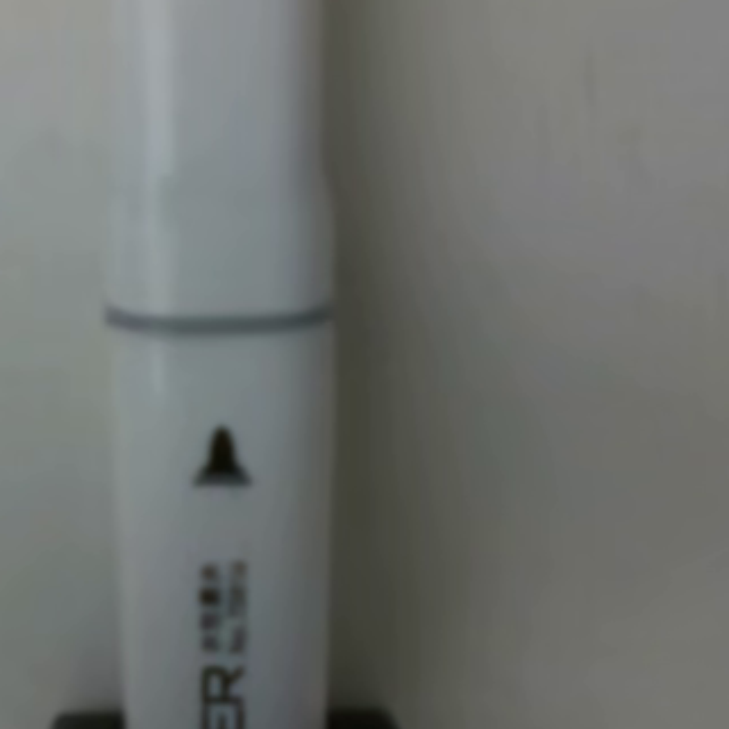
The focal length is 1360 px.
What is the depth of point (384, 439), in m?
0.11
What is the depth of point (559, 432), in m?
0.11
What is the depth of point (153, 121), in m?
0.09
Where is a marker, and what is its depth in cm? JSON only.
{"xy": [221, 212], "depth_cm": 9.3}
